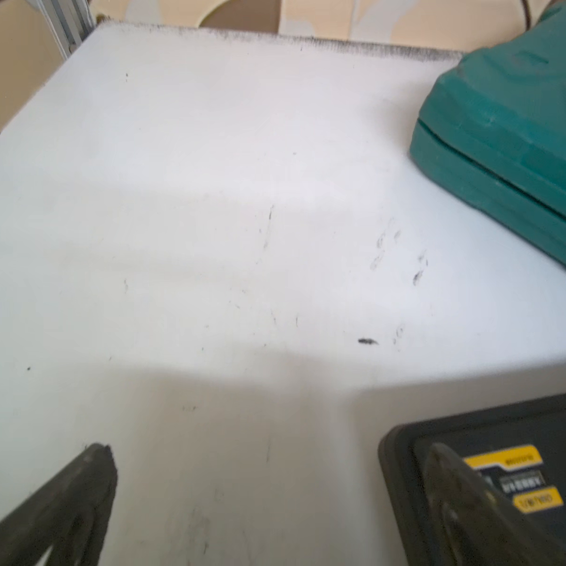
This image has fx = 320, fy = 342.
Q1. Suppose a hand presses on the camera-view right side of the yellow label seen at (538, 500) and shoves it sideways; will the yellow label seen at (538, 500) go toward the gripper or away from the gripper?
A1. Toward the gripper

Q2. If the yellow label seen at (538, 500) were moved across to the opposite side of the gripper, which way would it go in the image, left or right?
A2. Left

